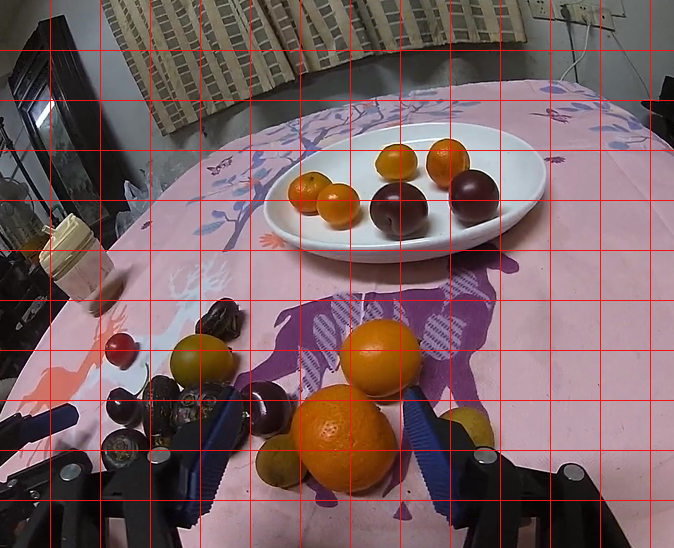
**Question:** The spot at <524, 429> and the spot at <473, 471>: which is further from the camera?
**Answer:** spot at <524, 429>

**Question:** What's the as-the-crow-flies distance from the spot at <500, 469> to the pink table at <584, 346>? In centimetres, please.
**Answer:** 11.5

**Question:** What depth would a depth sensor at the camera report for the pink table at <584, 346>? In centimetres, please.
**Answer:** 13.0

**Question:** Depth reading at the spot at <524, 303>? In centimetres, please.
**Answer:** 16.4

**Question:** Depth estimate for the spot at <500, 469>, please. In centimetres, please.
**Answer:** 5.9

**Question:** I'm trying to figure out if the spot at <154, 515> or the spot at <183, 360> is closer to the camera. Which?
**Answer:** spot at <154, 515>

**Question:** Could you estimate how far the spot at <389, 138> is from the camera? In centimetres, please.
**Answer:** 36.7

